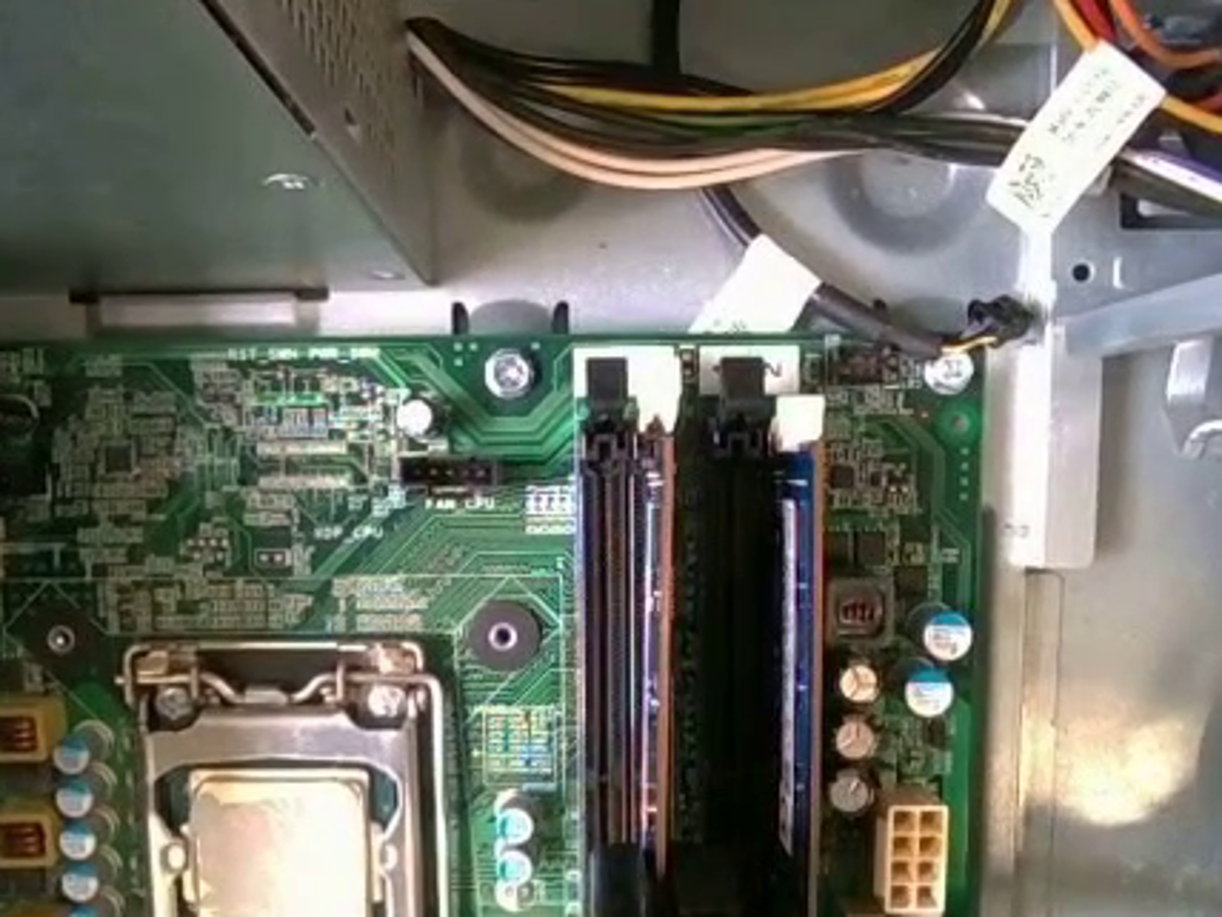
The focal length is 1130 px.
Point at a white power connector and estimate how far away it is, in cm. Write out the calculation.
Pixel: (909, 849)
Edge pixels: (874, 859), (946, 862)
Size in pixels = sqrt((946 - 874)^2 + (862 - 859)^2) = 72 px
Actual size: about 1.2 cm
Distance from the camera = focal length * actual size / size in pixels = 1130 * 1.2 / 72 = 18.8 cm
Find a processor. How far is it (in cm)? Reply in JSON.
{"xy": [281, 858], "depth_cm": 19.0}
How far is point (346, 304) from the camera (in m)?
0.19
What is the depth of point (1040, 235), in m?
0.19
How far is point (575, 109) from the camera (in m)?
0.17
